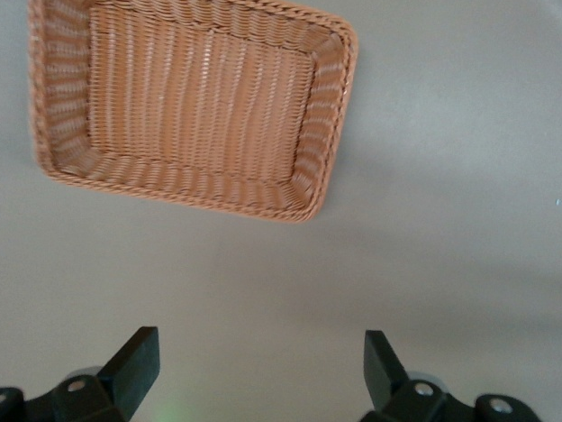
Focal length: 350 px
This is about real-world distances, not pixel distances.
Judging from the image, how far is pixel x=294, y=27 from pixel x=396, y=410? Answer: around 0.409 meters
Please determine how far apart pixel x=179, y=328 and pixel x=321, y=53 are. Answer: around 0.458 meters
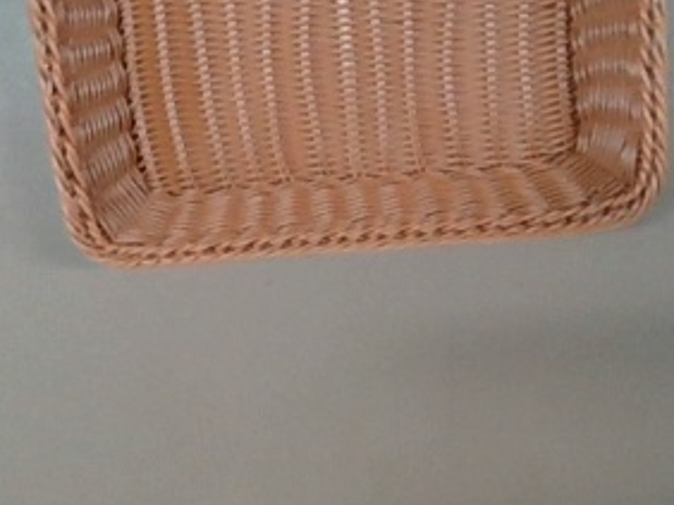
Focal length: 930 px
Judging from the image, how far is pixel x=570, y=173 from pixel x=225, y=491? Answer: around 0.309 meters
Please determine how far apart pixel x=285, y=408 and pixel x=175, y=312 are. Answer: around 0.097 meters
